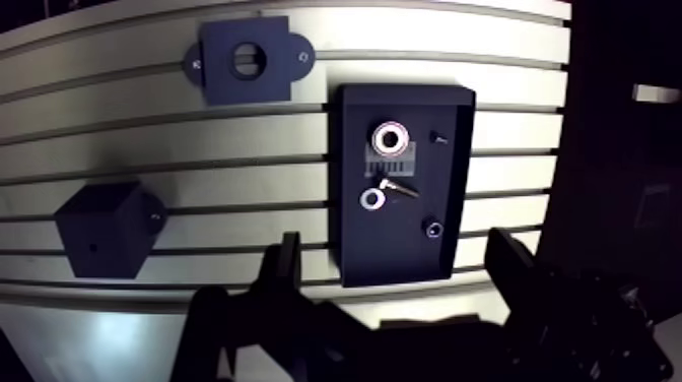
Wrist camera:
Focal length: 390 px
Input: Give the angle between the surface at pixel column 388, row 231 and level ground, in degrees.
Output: 1
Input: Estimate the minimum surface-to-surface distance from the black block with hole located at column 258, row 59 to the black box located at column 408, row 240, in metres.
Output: 0.03
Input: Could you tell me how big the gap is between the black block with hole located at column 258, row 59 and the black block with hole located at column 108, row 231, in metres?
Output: 0.11
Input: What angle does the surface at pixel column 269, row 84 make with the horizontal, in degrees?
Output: 1
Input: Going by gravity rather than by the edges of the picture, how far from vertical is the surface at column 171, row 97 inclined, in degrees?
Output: 90
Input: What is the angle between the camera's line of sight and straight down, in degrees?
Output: 25
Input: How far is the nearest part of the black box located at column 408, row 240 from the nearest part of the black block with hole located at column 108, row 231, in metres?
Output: 0.17
